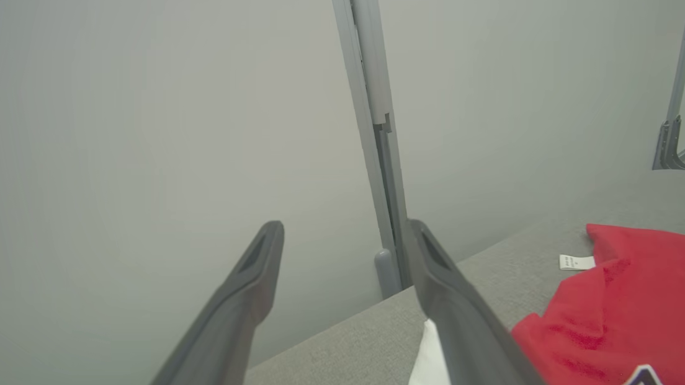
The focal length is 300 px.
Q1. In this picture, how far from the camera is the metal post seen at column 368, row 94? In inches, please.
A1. 20.3 in.

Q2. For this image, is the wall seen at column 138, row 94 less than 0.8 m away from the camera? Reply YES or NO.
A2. YES.

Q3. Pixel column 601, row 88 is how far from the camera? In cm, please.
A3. 70.7 cm.

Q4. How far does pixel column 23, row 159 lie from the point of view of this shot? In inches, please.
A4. 13.7 in.

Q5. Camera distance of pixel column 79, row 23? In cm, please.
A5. 33.6 cm.

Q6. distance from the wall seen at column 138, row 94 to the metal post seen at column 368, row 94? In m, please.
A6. 0.328 m.

